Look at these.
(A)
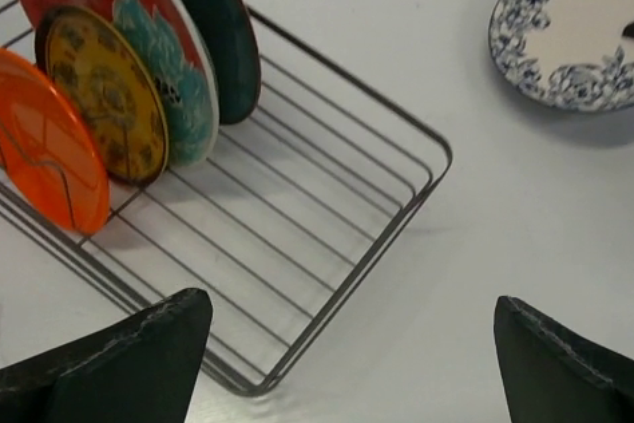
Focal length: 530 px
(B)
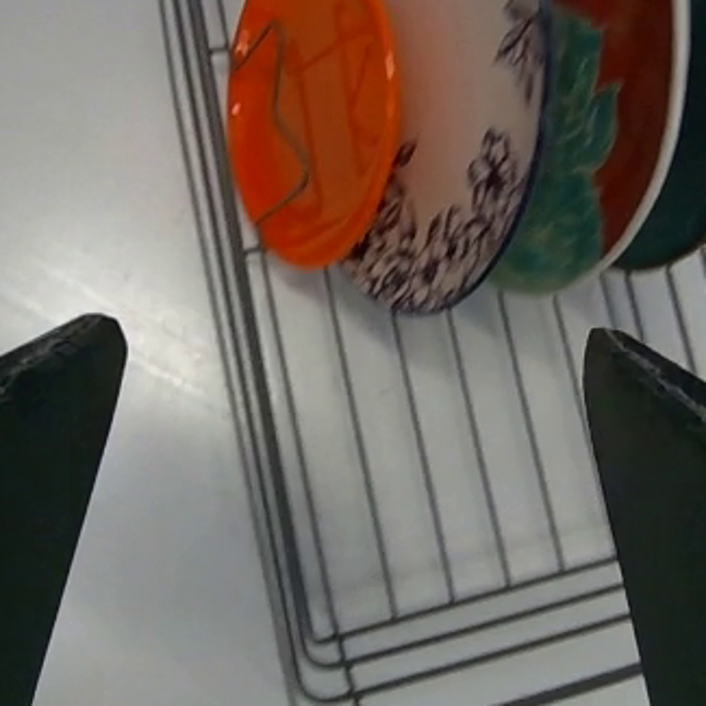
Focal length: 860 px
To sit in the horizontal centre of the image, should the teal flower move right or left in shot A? Right.
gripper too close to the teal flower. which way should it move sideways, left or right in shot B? Left.
